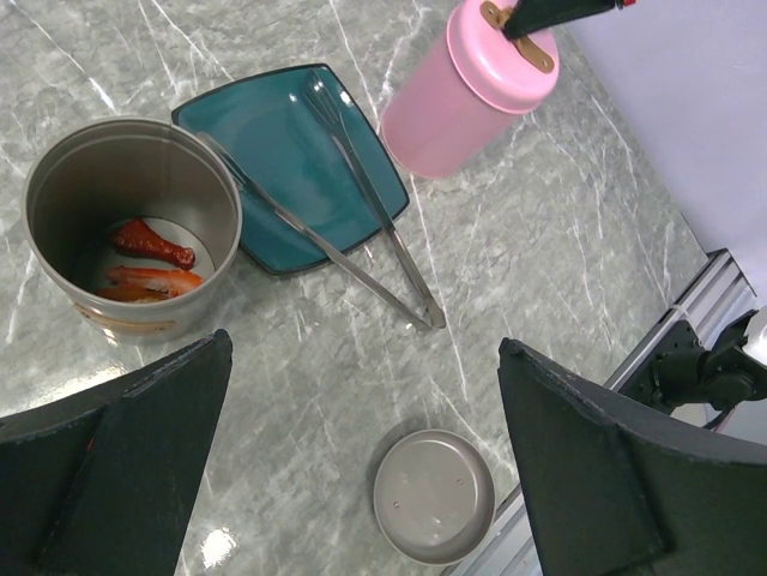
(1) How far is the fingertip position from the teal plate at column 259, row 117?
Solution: 35.5 centimetres
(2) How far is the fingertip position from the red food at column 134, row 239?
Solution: 28.4 centimetres
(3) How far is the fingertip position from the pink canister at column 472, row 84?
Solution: 31.5 centimetres
